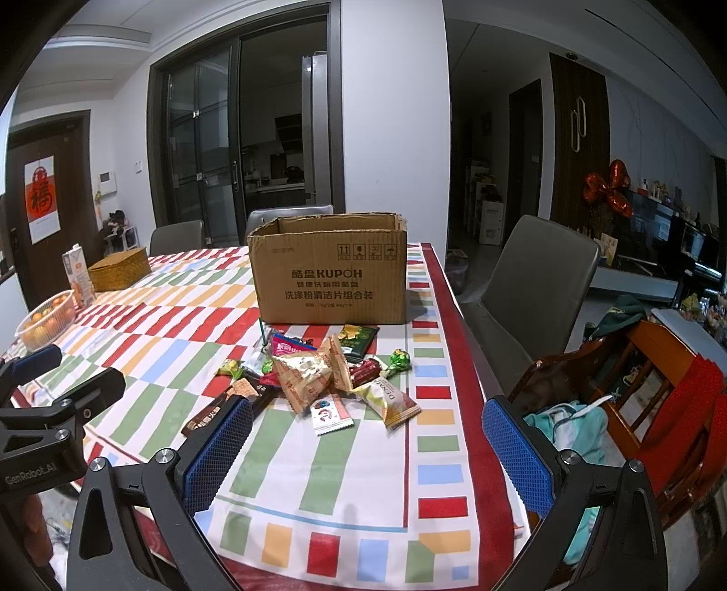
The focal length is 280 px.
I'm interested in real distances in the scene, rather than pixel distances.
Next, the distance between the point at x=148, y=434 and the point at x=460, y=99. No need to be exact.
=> The straight-line distance between the point at x=148, y=434 and the point at x=460, y=99 is 465 cm.
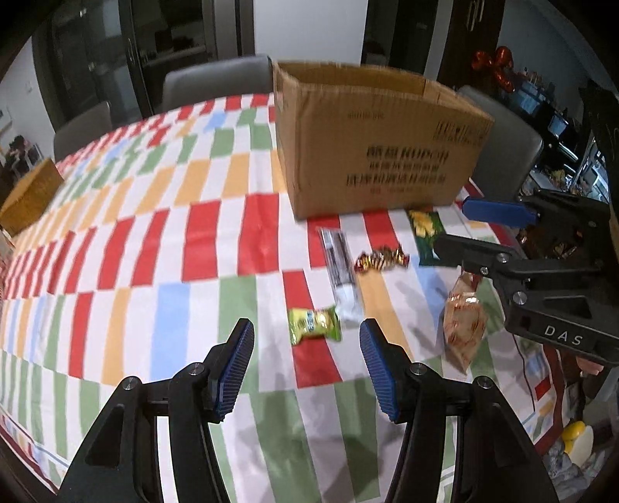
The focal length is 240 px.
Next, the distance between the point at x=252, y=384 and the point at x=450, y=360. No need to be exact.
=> The straight-line distance between the point at x=252, y=384 and the point at x=450, y=360 is 18 cm.
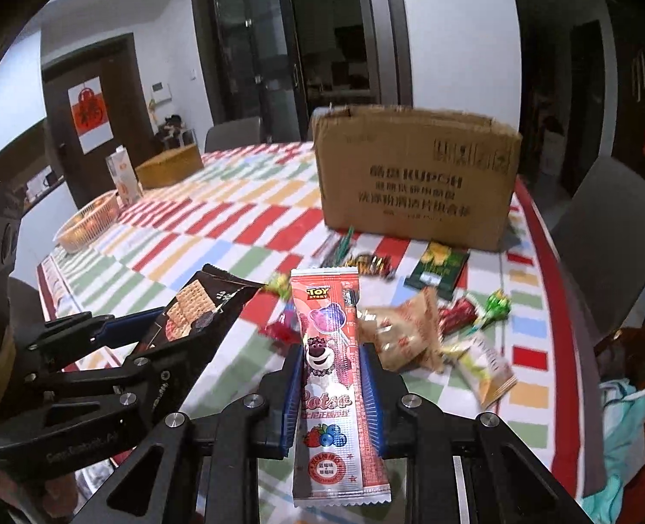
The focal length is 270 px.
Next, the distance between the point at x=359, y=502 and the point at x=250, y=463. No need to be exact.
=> The straight-line distance between the point at x=359, y=502 and the point at x=250, y=463 is 5 cm.
